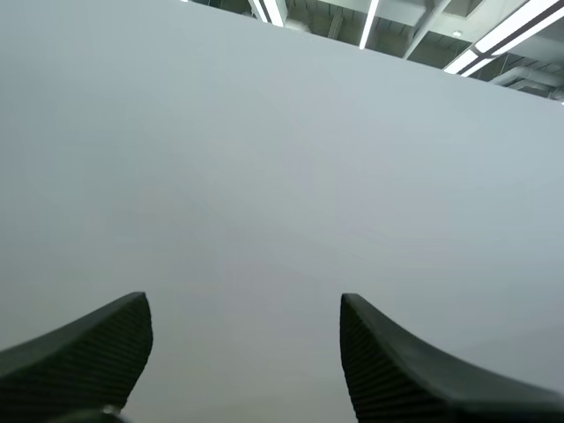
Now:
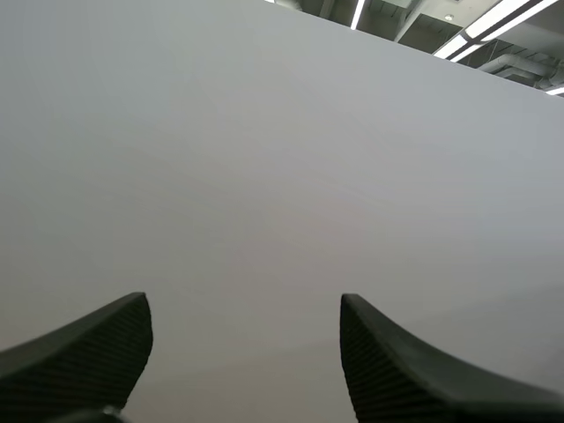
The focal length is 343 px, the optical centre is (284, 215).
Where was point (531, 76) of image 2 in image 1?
[545, 87]
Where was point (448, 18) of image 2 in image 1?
[457, 34]
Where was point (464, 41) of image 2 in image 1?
[475, 56]
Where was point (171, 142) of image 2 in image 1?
[181, 168]
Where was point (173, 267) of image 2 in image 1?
[184, 297]
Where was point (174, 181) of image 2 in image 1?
[184, 209]
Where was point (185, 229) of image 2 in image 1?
[196, 257]
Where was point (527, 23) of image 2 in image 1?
[538, 36]
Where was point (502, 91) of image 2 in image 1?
[526, 105]
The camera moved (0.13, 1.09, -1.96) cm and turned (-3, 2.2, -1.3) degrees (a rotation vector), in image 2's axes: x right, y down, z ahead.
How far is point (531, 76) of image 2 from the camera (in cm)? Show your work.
Same point in image 1: (545, 87)
Lens distortion: small
With the camera's turn undone = (545, 87) rotated by (3, -2.2, 1.3) degrees = (533, 76)
Parallax in x = 533 - 531 = 2 px, too small to triangulate
Estimated depth ≈ 326.7 cm
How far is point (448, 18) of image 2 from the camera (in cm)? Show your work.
Same point in image 1: (457, 34)
Lens distortion: small
With the camera's turn undone = (457, 34) rotated by (3, -2.2, 1.3) degrees = (450, 18)
Parallax in x = 450 - 448 = 2 px, too small to triangulate
Estimated depth ≈ 260.8 cm
